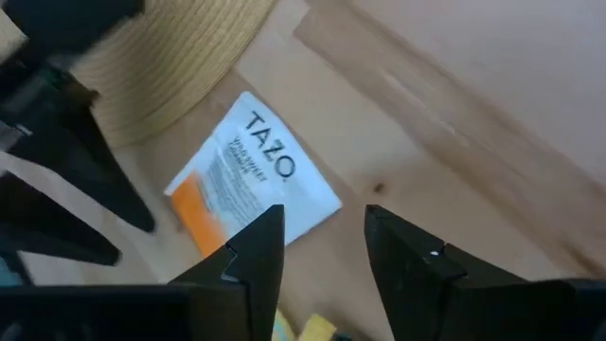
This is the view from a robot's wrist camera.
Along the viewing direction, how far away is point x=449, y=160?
109 millimetres

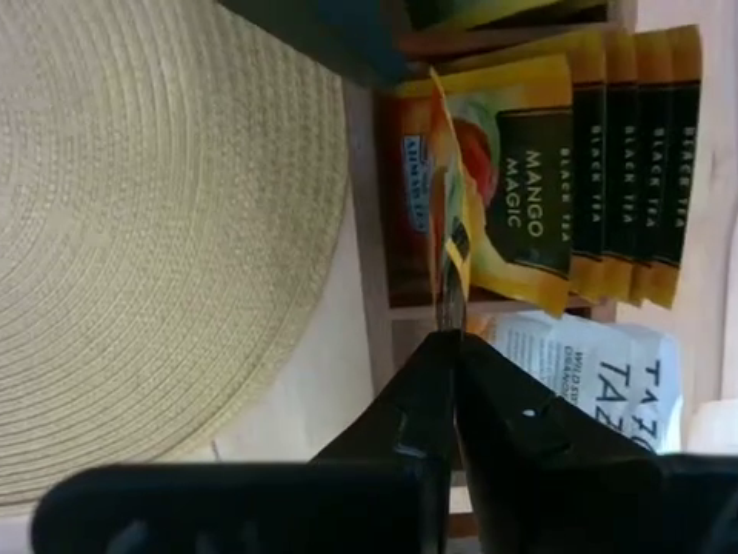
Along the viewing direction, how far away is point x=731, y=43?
168 millimetres

